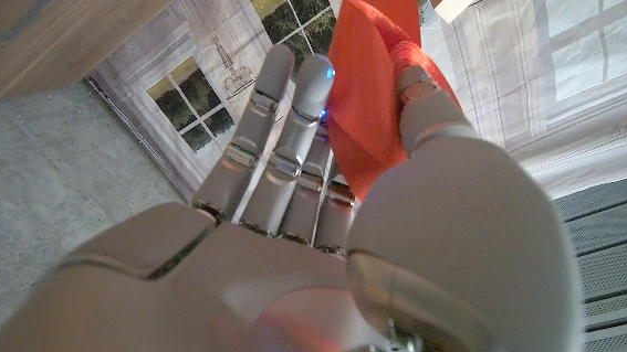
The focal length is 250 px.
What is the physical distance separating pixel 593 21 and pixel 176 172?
42.29 inches

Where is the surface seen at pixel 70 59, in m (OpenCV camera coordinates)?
(-0.516, -0.229, 0.530)

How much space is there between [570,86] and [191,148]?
0.97 metres

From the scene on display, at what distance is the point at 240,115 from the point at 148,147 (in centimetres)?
31.5

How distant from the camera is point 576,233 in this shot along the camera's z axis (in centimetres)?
131.1

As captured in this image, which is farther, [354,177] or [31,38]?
[31,38]

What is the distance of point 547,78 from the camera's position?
0.56 meters

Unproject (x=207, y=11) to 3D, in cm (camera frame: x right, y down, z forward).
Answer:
(-24.3, -34.8, 57.1)

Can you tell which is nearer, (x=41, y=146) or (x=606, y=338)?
(x=41, y=146)

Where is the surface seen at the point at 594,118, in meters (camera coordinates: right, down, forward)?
(0.671, -0.127, 0.585)

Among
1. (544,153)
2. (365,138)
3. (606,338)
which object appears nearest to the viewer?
(365,138)

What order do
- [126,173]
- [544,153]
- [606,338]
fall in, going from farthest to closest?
1. [606,338]
2. [126,173]
3. [544,153]

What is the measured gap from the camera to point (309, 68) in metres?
0.10

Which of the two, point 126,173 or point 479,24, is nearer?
point 479,24

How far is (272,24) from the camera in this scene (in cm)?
57.0

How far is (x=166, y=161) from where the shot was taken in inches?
29.74

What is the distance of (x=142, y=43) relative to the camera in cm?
61.5

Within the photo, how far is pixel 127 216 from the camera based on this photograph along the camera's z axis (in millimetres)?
672

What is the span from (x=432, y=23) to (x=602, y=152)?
0.54m

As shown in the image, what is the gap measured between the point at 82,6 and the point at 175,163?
16.38 inches

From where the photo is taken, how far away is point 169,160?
75.3 centimetres

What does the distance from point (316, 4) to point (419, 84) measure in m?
0.55

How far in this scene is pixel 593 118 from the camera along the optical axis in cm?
58.5
